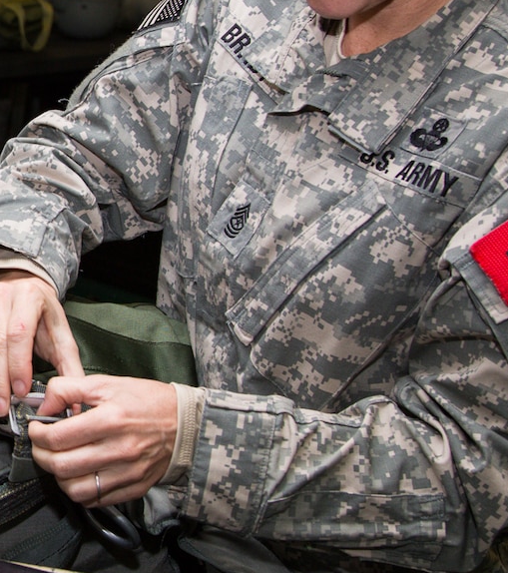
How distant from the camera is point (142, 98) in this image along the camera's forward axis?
4.16ft

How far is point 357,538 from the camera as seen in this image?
3.39ft

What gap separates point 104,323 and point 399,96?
0.34 m

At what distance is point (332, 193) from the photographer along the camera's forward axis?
111cm

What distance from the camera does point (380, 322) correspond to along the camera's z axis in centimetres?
109

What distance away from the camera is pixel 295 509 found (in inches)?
40.4

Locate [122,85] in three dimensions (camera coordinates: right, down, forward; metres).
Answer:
(-0.13, -0.20, 1.27)

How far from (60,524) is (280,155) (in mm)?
366

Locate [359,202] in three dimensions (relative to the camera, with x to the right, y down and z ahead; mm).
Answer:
(87, -69, 1083)

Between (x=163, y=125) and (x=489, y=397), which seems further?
(x=163, y=125)

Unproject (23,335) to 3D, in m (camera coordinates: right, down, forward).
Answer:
(-0.18, 0.04, 1.05)

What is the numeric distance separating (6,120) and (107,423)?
3.84 meters

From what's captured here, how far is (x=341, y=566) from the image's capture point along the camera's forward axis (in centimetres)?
120

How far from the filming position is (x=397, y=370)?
3.73 feet

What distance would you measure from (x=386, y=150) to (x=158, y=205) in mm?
310

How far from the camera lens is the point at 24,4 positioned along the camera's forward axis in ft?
13.2

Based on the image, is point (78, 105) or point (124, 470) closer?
point (124, 470)

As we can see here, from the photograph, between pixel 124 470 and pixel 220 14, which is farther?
pixel 220 14

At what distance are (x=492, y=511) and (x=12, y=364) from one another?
0.39 m

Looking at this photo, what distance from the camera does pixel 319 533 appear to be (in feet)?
3.39
